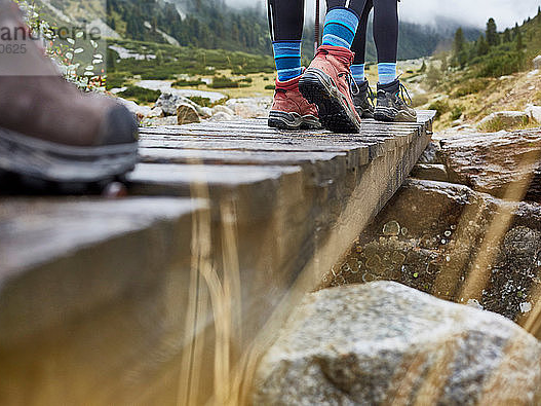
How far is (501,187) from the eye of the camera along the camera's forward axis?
3.88 m

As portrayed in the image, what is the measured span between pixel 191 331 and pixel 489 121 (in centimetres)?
782

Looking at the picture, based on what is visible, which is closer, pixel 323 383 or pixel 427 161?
pixel 323 383

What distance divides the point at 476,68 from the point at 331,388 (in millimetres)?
28755

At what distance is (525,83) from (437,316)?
58.4ft

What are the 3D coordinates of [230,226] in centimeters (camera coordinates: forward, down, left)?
(92, 4, 7)

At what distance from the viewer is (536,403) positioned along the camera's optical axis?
1.17 m

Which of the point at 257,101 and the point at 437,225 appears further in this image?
the point at 257,101

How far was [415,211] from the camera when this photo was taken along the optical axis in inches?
148

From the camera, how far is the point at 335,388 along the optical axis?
1.09 metres

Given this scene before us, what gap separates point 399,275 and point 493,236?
2.42ft

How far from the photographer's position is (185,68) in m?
48.6

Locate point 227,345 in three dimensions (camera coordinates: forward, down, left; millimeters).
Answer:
(1016, 288, 87)

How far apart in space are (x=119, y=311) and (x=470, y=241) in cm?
344

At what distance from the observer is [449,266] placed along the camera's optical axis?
12.1ft

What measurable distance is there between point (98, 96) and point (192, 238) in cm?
40

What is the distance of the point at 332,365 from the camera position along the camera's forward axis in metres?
1.09

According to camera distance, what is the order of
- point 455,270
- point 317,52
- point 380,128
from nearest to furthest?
point 317,52 < point 380,128 < point 455,270

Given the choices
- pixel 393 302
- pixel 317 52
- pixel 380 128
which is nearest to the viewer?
pixel 393 302

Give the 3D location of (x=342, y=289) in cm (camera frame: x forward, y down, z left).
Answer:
(142, 24, -20)

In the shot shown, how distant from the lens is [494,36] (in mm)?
37553

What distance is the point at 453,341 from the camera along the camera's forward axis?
1.11 meters

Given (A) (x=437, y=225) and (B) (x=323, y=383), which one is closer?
(B) (x=323, y=383)
